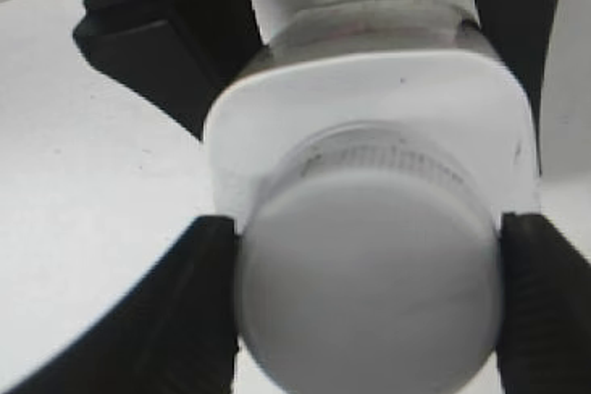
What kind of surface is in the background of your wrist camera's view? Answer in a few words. A plain white surface
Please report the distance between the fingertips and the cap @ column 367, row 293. Approx. 1.4 centimeters
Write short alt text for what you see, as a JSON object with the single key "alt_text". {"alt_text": "Blurry close-up of a white container with a round, ridged cap between black gripper fingers"}
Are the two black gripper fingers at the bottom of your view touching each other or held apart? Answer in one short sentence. They are held apart, one on each side of the round cap.
